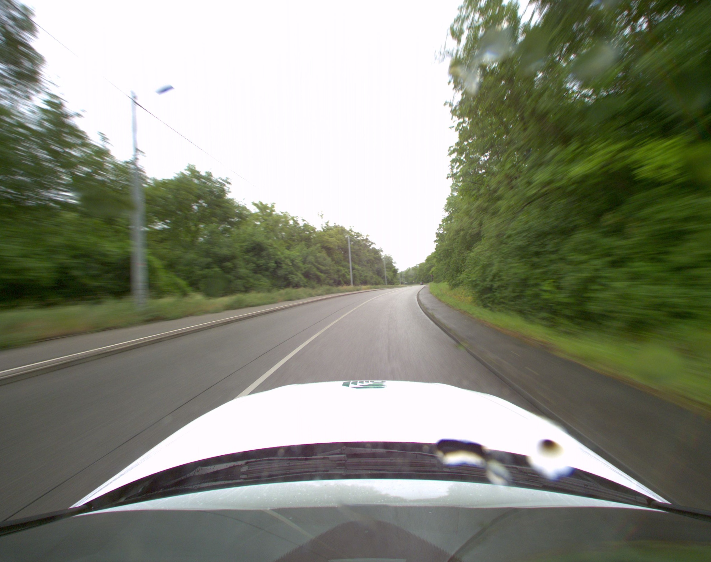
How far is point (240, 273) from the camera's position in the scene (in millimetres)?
20323

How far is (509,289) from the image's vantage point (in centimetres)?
866

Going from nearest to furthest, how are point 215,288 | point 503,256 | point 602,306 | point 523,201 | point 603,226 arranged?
point 602,306
point 523,201
point 603,226
point 503,256
point 215,288

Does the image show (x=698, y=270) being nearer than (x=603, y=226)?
Yes

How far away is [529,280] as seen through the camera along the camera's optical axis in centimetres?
825

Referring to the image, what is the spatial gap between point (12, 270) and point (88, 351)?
7312mm

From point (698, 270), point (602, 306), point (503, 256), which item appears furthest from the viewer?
point (503, 256)

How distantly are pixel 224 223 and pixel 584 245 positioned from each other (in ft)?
93.6

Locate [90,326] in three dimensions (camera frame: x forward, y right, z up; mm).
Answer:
(8189, -8308, -1417)

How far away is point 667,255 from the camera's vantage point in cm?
541

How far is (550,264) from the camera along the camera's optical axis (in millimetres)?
8563

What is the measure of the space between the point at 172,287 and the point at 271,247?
1229 centimetres

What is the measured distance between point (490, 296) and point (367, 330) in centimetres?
673

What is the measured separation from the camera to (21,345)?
623cm

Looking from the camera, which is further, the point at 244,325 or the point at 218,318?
the point at 218,318

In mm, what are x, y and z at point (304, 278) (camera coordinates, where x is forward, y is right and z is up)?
(31401, -6654, 68)

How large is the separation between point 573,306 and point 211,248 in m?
21.0

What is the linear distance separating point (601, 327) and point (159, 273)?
55.8ft

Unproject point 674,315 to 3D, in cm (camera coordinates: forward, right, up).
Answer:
(529, 624, -70)

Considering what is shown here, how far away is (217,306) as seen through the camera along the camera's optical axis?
13274 millimetres

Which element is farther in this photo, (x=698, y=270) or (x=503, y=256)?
(x=503, y=256)

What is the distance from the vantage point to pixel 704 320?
4.64 m

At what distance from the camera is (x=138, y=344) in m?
6.26
